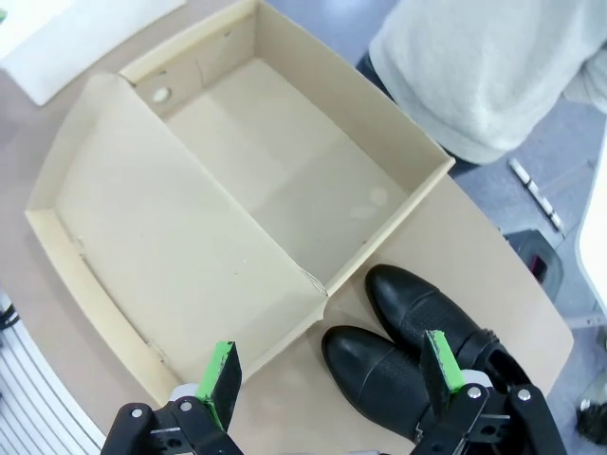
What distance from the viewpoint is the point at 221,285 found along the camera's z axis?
0.32 metres

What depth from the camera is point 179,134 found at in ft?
1.44

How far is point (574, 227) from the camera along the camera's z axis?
5.161 feet

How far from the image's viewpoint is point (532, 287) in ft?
1.51

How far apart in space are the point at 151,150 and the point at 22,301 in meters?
0.30

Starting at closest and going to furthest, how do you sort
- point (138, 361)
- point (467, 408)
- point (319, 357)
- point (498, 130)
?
point (467, 408)
point (138, 361)
point (319, 357)
point (498, 130)

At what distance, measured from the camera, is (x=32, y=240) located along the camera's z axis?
0.38 metres

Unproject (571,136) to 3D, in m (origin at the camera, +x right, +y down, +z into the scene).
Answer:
(1.845, -0.688, 1.771)

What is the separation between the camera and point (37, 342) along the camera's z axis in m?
0.35

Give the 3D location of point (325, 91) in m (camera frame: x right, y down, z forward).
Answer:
(0.031, -0.195, 0.436)

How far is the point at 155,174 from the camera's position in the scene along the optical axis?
322mm

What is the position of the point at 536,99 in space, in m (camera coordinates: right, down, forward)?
(0.355, -0.208, 0.408)

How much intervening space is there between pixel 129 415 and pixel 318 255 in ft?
1.15

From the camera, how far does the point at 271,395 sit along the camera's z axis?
378 mm

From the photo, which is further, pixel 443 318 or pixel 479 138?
pixel 479 138

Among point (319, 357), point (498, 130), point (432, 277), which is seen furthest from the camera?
point (498, 130)

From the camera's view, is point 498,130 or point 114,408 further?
point 498,130

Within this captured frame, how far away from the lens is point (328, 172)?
455 millimetres

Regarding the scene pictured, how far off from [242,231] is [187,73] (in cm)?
25.4

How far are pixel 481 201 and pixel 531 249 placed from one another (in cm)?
52.6

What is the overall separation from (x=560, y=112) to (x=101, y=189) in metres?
2.64

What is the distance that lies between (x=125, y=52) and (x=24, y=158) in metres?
0.24
